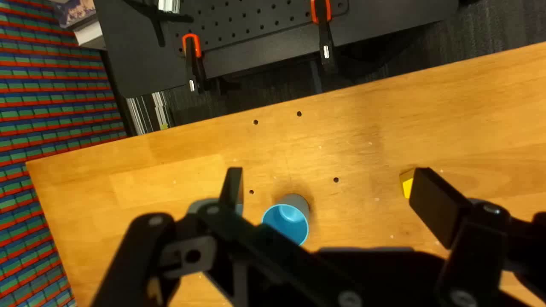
Query: camera to the spot at (33, 85) longer than camera to the spot at (428, 86)? Return a boolean.
Result: True
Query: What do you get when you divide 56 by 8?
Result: Dividing 56 by 8 gives 7.
Query: What distance separates the blue cup at pixel (290, 217) from the spot at (35, 85) (cm)?
Result: 100.9
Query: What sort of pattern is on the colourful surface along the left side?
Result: Rows of small red, green and blue blocks
Query: does the camera sit more than 100 cm from the spot at (466, 71)
Return a boolean.
Result: False
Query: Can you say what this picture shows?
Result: A wooden tabletop seen from above holds a blue cup and a small yellow object, with black gripper parts in the foreground and a dark surface with orange-and-black clamps beyond it.
Query: the depth at the blue cup at pixel (290, 217) (cm)?
Result: 57.4
